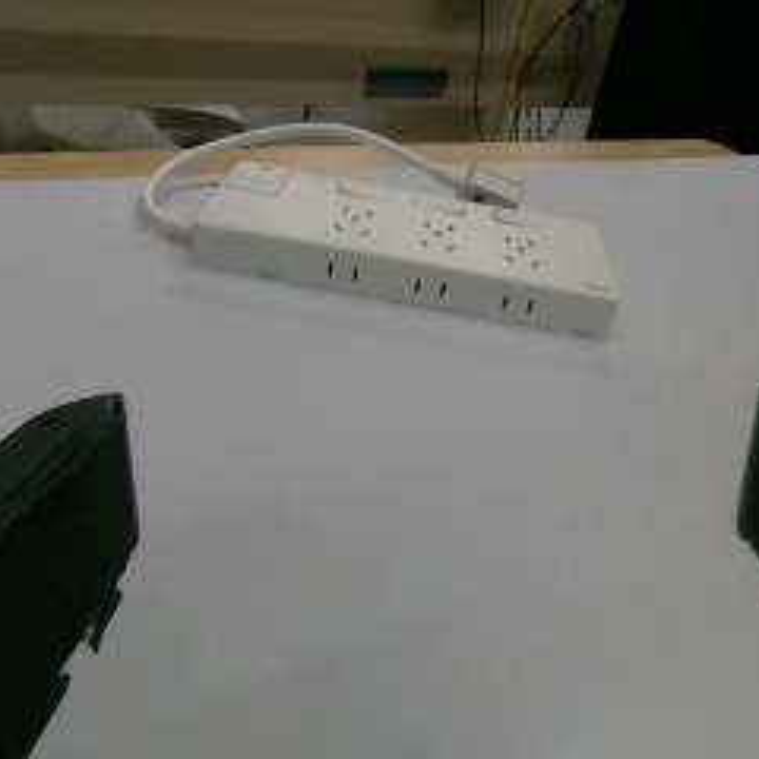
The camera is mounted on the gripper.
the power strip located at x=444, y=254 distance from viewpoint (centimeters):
34.3
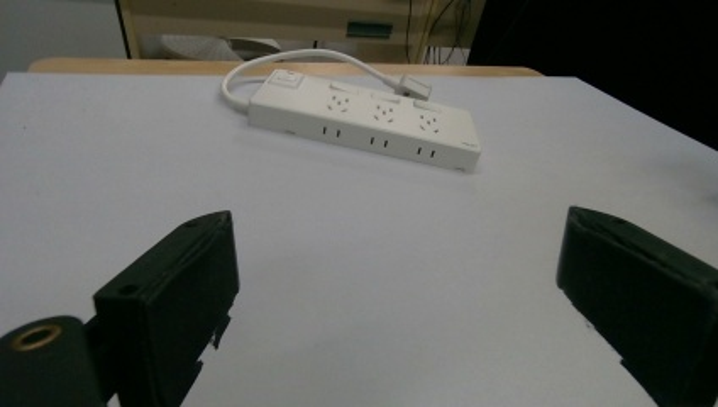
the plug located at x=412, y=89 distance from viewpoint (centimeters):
40.0
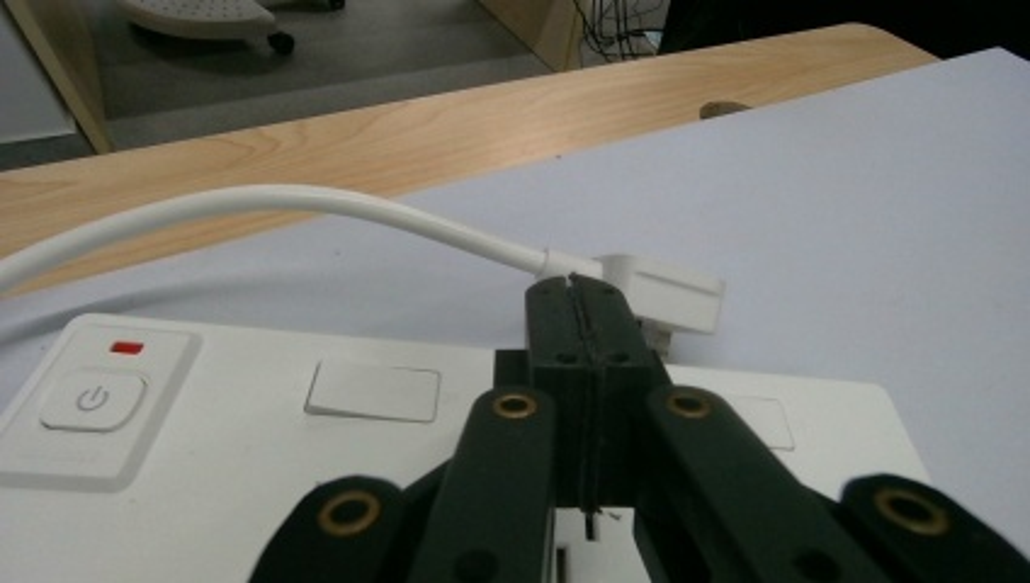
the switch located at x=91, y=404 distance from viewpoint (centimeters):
11.2
